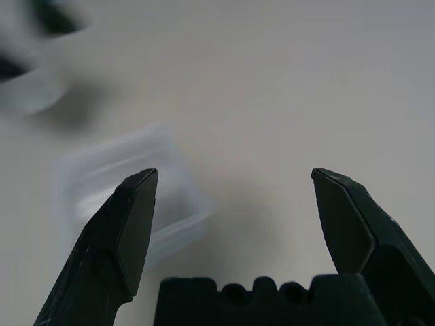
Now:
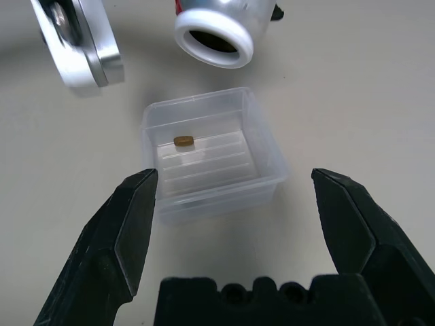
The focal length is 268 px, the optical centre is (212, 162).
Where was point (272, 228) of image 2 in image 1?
[212, 261]
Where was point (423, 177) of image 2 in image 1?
hidden
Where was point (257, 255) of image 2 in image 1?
hidden
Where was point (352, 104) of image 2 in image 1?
[267, 122]
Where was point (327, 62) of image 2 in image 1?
[239, 87]
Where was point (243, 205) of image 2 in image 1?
[179, 243]
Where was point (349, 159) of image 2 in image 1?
[273, 175]
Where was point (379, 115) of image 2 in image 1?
[292, 128]
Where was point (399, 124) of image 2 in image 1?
[310, 134]
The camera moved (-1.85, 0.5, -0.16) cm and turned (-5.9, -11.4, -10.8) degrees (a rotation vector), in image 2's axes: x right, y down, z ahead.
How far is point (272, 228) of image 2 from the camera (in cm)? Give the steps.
Match in image 1: (212, 261)
Lens distortion: small
With the camera's turn undone = (212, 261) rotated by (5.9, 11.4, 10.8) degrees = (249, 235)
Parallax in x = 249 - 272 = -23 px
Pixels from centre = 249 - 212 = 37 px
Depth = (focal length · move right - pixels from centre · move ahead) / parallax = (268 · (-1.85) - 37 · (-0.16)) / (-23) = (-495.8 - (-5.92)) / (-23) = -489.88 / (-23) = 21.3 cm
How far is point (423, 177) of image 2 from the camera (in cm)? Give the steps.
Match in image 1: hidden, so can't triangulate
Estimated depth ≈ 22.3 cm
